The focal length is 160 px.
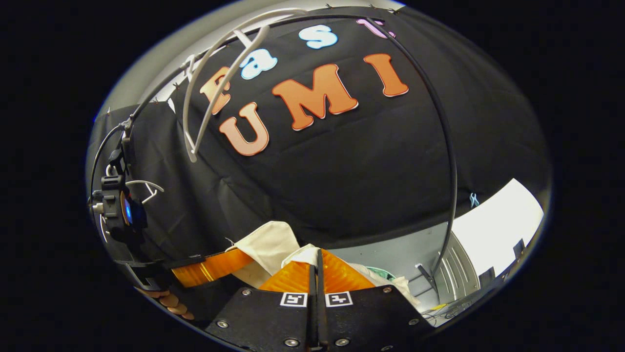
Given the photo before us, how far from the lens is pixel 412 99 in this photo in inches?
22.30

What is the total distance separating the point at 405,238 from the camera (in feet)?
3.329

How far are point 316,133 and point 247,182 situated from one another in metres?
0.576

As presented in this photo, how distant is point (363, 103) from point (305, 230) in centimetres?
97.3

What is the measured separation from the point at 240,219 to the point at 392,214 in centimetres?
101.3

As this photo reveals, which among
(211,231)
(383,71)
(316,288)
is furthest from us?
(211,231)

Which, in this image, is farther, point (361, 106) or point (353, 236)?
point (353, 236)

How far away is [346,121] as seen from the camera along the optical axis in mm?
668

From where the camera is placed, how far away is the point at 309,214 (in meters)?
0.984

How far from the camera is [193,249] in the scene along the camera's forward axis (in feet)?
2.290

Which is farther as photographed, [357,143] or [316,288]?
[357,143]

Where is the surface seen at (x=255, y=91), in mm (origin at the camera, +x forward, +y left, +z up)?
(653, 300, 519)

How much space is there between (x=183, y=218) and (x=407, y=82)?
155.6 centimetres

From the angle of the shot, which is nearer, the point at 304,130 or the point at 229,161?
the point at 304,130

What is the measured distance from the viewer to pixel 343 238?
1.127m

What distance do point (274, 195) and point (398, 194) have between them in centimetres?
77.1

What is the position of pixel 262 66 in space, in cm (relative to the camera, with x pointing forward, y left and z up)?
(59.4, 26.9, 68.6)

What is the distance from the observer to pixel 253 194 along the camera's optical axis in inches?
38.80

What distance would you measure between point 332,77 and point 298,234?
1.129 m

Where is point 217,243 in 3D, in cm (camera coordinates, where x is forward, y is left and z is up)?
(90.3, 70.6, -53.9)

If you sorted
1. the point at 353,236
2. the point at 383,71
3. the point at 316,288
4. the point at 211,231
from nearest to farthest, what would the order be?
the point at 316,288 → the point at 383,71 → the point at 211,231 → the point at 353,236

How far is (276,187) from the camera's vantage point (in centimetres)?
92.5

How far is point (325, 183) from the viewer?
0.846 meters
